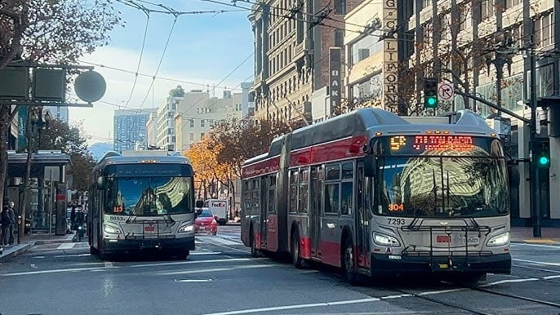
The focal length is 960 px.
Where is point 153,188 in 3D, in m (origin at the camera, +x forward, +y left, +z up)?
(25.53, 3.36, -0.84)

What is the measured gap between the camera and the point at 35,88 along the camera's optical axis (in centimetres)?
2239

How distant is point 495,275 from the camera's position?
63.3 feet

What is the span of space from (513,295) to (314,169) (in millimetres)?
6606

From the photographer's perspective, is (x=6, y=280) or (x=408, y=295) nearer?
(x=408, y=295)

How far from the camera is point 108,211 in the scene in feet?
83.1

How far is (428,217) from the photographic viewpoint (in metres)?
16.0

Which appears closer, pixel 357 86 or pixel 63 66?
pixel 63 66

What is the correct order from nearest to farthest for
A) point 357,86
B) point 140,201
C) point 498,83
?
1. point 140,201
2. point 498,83
3. point 357,86

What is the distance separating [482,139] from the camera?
653 inches

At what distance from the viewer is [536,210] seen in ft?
124

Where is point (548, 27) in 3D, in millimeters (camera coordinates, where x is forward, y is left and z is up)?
(46125, -12956, 6271)

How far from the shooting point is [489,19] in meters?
50.1

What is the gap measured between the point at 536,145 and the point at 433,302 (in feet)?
72.2

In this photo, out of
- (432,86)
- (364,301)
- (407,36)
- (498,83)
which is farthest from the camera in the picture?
(407,36)

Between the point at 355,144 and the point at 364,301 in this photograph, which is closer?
the point at 364,301

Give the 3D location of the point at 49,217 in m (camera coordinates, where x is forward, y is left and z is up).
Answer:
(55.34, 13.33, -3.47)

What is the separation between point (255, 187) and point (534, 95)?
14661 mm

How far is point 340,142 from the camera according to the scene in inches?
732

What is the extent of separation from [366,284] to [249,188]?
11.7 metres

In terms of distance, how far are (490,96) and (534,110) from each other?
1344 centimetres

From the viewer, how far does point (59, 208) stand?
52.9 metres

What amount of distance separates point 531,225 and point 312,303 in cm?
3750
